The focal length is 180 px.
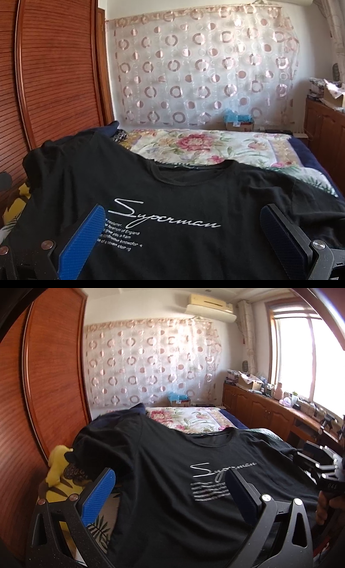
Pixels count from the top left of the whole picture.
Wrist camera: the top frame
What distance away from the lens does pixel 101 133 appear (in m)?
0.47

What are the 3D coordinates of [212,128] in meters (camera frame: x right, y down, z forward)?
(0.466, -0.136, 2.145)

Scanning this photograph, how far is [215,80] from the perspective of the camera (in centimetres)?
194.5

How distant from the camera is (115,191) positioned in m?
0.36

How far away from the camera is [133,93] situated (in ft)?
7.43

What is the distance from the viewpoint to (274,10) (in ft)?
4.71

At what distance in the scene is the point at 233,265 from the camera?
0.628 feet

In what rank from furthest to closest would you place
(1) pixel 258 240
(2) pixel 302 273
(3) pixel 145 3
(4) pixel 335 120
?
(3) pixel 145 3 → (4) pixel 335 120 → (1) pixel 258 240 → (2) pixel 302 273

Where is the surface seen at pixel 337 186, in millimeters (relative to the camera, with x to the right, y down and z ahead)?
(1332, 356, 1011)

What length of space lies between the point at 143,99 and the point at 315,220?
2.22 m

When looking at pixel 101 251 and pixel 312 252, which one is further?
pixel 101 251

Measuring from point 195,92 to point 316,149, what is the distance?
1.48m

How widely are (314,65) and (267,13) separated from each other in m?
0.79

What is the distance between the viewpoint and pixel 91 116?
1273 mm

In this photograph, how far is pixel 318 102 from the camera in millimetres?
1444

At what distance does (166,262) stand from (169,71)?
81.36 inches

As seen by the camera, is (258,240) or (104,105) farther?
(104,105)

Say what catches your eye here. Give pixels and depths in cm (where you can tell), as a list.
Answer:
- floral quilt (199, 146): 122.9 cm
- wooden wardrobe (19, 83)
